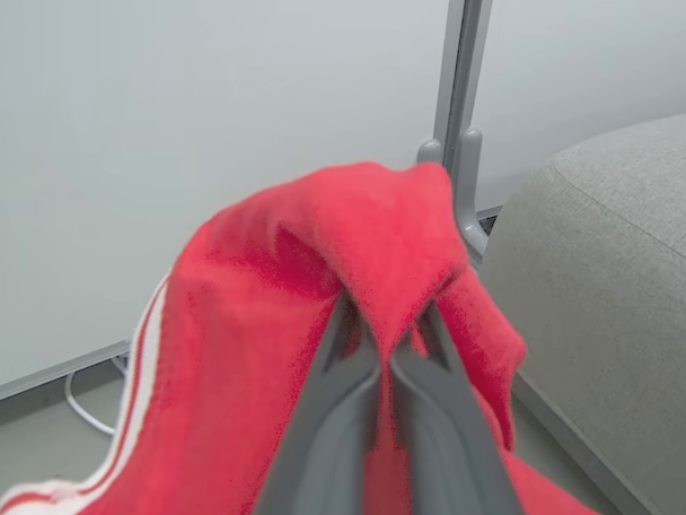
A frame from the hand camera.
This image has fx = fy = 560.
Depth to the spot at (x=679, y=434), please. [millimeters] 417 mm
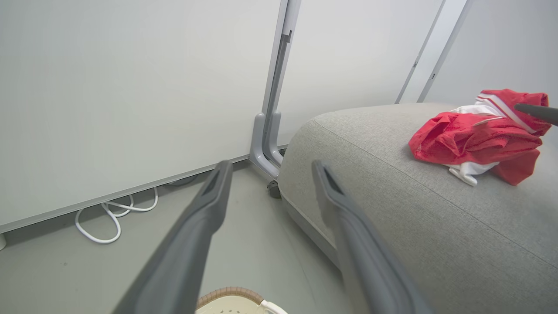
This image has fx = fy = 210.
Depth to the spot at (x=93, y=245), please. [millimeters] 480 mm
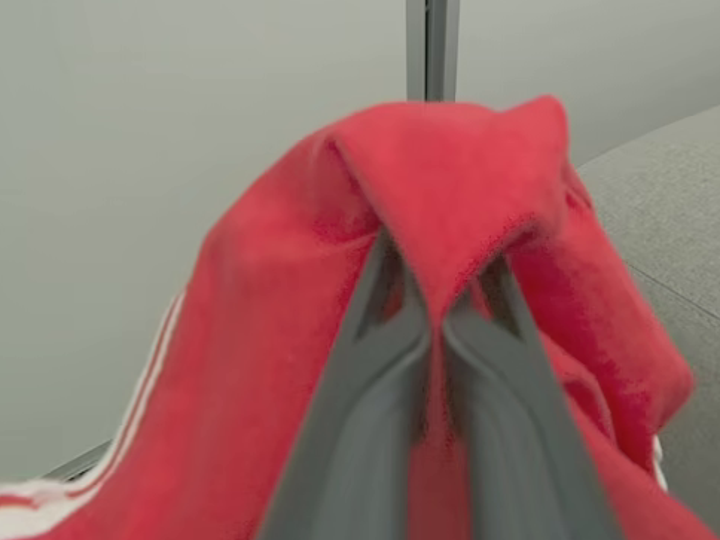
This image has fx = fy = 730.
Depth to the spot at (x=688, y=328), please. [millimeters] 465 mm
